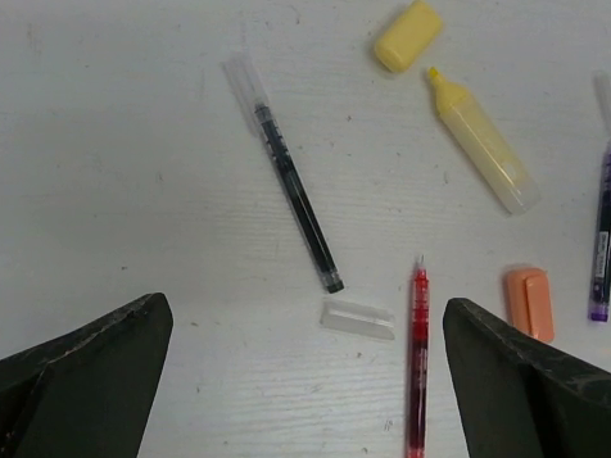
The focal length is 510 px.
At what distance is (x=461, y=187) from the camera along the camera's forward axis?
307 mm

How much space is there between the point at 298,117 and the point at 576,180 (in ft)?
0.612

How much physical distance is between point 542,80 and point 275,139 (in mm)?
181

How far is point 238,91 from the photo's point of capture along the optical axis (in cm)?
28.6

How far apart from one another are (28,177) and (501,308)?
278 millimetres

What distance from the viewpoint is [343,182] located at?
294 mm

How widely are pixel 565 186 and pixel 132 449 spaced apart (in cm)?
30.0

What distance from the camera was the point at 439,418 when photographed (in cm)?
29.5

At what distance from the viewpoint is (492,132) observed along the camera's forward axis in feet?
0.986

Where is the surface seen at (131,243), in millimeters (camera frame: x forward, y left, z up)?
(270, 92, -8)

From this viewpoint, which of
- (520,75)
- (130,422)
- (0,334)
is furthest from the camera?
(520,75)

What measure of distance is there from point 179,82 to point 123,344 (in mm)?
195

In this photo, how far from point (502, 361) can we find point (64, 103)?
255 millimetres

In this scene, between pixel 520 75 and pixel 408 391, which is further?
pixel 520 75

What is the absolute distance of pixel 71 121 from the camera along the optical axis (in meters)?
0.269

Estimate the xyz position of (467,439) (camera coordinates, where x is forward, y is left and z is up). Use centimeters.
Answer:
(12.4, -4.1, -5.3)

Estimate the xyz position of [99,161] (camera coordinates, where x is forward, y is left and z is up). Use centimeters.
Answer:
(27.0, 10.9, 3.6)

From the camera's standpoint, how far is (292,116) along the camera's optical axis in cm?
29.1

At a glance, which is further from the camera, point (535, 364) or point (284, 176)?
point (284, 176)

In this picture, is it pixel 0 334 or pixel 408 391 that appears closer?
pixel 0 334

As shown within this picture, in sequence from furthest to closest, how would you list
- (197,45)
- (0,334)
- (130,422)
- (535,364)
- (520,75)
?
(520,75), (197,45), (0,334), (130,422), (535,364)

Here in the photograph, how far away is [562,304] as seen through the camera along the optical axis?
0.315 meters

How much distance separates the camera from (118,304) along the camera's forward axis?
26.7 cm
